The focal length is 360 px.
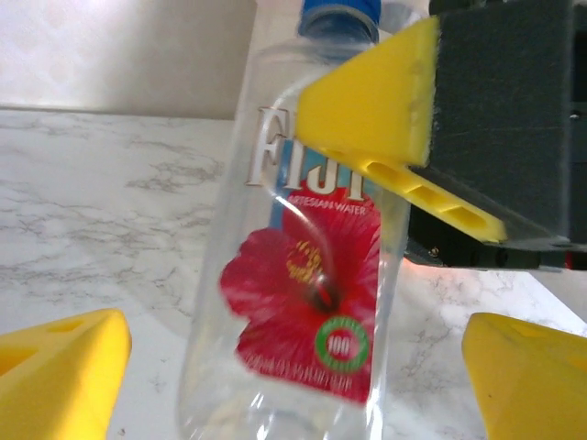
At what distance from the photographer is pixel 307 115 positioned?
10.0 cm

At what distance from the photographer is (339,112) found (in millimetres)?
93

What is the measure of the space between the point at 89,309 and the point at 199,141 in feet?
1.053

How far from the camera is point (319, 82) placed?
9.9 cm

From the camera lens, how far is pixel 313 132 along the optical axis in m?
0.098

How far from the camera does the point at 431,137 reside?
0.079 metres

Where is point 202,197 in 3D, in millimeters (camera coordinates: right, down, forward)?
(-114, -26, 454)

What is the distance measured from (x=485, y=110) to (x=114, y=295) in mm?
321

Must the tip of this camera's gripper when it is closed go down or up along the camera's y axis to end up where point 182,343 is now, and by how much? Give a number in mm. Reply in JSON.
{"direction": "down", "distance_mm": 76}

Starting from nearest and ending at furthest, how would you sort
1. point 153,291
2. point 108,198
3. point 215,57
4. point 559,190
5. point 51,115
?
1. point 559,190
2. point 153,291
3. point 108,198
4. point 51,115
5. point 215,57

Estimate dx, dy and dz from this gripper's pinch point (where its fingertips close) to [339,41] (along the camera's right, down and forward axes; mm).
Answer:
(17, -96, 39)

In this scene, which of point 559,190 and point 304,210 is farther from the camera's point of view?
point 304,210

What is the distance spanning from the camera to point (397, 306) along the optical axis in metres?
0.423

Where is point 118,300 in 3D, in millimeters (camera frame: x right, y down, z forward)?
(-152, 72, 312)

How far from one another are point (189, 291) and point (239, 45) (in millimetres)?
412

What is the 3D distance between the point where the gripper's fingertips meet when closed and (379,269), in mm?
29

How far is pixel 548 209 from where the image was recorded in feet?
0.257

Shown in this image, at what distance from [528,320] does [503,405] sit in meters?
0.504

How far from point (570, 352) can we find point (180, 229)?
37.5 centimetres

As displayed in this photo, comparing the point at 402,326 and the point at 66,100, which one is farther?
the point at 66,100

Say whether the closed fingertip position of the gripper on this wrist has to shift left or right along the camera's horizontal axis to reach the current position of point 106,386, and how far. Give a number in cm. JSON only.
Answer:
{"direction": "left", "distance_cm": 4.6}

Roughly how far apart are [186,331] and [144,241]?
11.3 centimetres

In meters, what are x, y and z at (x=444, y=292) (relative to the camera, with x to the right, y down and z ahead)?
(0.201, 0.098, 0.471)

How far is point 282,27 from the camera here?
380 mm

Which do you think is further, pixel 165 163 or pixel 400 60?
pixel 165 163

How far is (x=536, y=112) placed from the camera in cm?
8.0

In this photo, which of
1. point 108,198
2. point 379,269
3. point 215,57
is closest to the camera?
point 379,269
